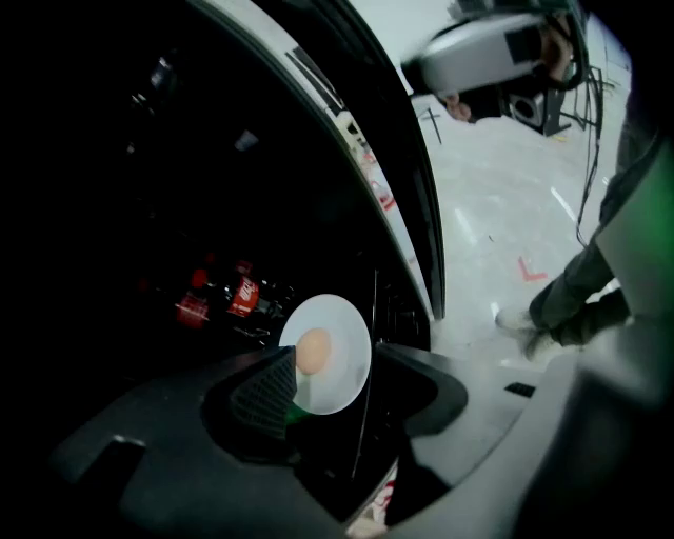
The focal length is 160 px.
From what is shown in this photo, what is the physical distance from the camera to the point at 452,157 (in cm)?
106.7

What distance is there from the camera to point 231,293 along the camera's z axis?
0.209 m

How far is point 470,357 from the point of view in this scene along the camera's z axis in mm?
530

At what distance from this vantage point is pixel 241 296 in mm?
216

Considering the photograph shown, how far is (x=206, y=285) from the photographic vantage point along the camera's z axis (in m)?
0.201

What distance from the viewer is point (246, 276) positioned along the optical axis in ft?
0.812

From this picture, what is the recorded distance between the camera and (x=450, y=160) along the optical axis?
3.504ft
